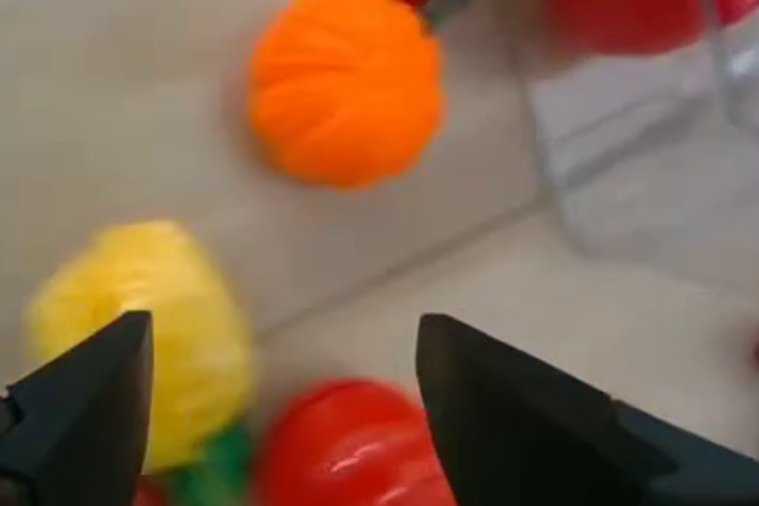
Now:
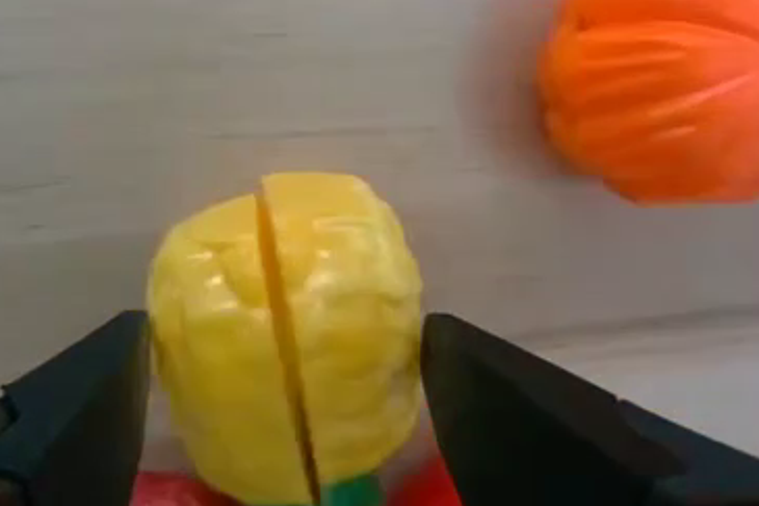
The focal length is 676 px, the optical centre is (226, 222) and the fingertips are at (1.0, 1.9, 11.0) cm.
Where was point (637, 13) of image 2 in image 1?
[287, 74]
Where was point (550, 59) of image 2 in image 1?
[254, 111]
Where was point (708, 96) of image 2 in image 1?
[342, 116]
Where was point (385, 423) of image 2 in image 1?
[222, 390]
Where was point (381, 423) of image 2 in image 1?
[219, 391]
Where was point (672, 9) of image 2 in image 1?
[304, 67]
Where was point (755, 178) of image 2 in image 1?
[393, 159]
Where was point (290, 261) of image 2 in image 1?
[129, 294]
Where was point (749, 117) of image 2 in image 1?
[372, 122]
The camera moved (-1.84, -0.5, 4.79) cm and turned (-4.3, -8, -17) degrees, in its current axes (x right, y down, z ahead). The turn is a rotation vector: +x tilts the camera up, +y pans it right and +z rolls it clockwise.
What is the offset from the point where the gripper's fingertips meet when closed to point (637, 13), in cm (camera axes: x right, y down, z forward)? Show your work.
Match in image 1: (287, 74)
Lens distortion: small
Without the rotation = (287, 74) rotated by (4.3, 8, 17) degrees = (435, 56)
Shift in x = 435 − 637 = -202 px
Pixels from centre = 435 − 226 = 209 px
Depth = (focal length × move right − pixels from centre × move ahead) ÷ shift = (676 × (-1.84) − 209 × 4.79) ÷ (-202) = (-1243.84 − 1001.11) ÷ (-202) = -2244.95 ÷ (-202) = 11.1 cm
Right of the camera = (x − centre x) × depth ÷ focal length = (637 − 226) × 11.1 ÷ 676 = 6.7 cm
Down from the camera = (y − centre y) × depth ÷ focal length = (13 − 222) × 11.1 ÷ 676 = -3.4 cm
Offset = (right, down, depth) − fingertips = (6.7, -3.4, 11.1) − (1.0, 1.9, 11.0) = (5.7, -5.3, 0.1) cm
Is that point where the fingertips would close? no
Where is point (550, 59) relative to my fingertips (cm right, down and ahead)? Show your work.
Match in image 1: (254, 111)
Lens distortion: small
Without the rotation = (254, 111) rotated by (4.3, 8, 17) degrees = (390, 84)
Shift in x = 390 − 550 = -160 px
Pixels from centre = 390 − 226 = 164 px
Depth = (focal length × move right − pixels from centre × move ahead) ÷ shift = (676 × (-1.84) − 164 × 4.79) ÷ (-160) = (-1243.84 − 785.56) ÷ (-160) = -2029.4 ÷ (-160) = 12.7 cm
Right of the camera = (x − centre x) × depth ÷ focal length = (550 − 226) × 12.7 ÷ 676 = 6.1 cm
Down from the camera = (y − centre y) × depth ÷ focal length = (59 − 222) × 12.7 ÷ 676 = -3.1 cm
Offset = (right, down, depth) − fingertips = (6.1, -3.1, 12.7) − (1.0, 1.9, 11.0) = (5.1, -5.0, 1.7) cm
Is that point where the fingertips would close? no
